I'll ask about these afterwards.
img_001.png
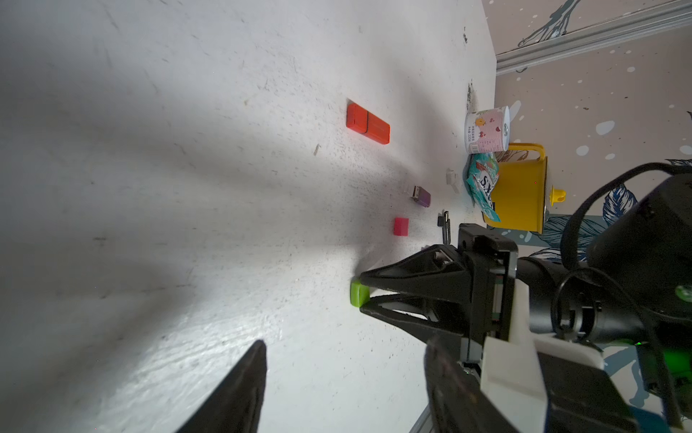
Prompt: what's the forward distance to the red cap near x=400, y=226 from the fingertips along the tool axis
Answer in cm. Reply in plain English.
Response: I'd say 15.2cm.

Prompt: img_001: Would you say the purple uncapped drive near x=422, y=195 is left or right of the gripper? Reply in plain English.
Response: I'm going with right.

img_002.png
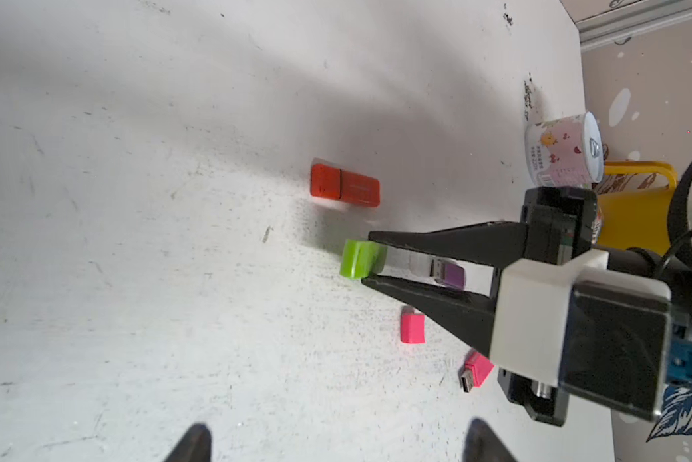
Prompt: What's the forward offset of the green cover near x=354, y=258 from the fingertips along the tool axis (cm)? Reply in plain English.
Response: Still 13.2cm.

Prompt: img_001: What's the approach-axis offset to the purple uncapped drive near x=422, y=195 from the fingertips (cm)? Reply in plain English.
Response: 20.4cm more.

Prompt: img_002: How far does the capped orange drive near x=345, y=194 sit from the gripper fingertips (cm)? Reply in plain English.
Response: That's about 16.8cm.

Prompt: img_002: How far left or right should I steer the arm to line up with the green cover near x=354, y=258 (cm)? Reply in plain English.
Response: Close to 1.0cm right.

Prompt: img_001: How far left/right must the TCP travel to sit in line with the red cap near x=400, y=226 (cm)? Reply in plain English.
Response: Probably 5.7cm right.

